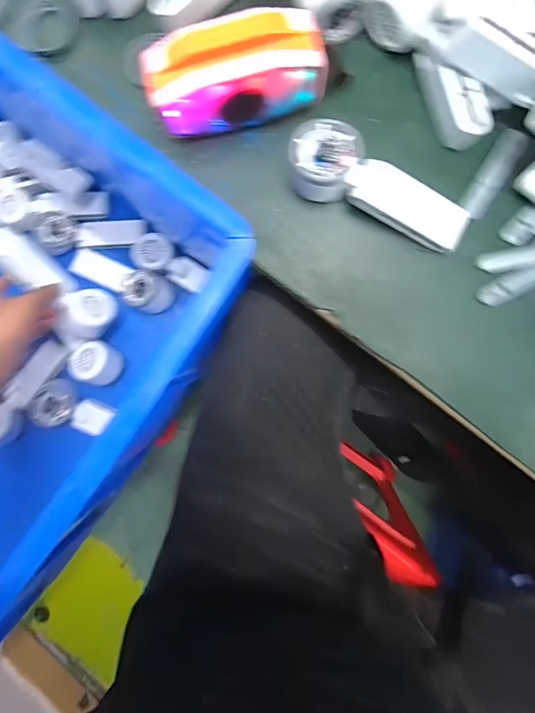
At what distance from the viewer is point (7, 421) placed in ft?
2.029

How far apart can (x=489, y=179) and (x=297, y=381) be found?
277 millimetres

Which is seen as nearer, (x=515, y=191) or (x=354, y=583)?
(x=515, y=191)

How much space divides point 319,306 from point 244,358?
0.104 m

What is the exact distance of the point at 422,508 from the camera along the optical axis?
1109 mm

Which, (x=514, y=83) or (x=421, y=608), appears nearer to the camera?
(x=514, y=83)

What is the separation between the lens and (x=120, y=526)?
1.106m

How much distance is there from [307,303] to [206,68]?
0.226 m

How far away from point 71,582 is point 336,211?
123.6 cm

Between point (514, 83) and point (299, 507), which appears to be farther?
point (299, 507)

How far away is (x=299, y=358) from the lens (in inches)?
18.22

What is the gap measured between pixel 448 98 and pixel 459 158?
0.062 m

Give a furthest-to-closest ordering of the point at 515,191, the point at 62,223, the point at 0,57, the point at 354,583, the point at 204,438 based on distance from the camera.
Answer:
the point at 62,223, the point at 204,438, the point at 354,583, the point at 515,191, the point at 0,57

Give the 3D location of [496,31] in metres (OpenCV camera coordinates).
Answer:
(0.185, -0.263, 0.308)

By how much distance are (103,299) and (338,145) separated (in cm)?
38.4

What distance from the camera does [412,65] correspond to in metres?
0.376

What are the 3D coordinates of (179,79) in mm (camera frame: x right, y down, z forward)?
(-75, -235, 317)

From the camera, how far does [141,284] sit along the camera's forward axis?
0.603 m

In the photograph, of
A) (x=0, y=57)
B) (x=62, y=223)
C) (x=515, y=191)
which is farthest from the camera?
(x=62, y=223)

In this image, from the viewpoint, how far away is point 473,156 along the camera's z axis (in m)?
0.389

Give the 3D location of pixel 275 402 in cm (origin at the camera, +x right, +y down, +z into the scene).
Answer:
(0.7, 4.3, 46.3)

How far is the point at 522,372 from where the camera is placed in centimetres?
41.5

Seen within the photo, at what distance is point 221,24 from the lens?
302 mm
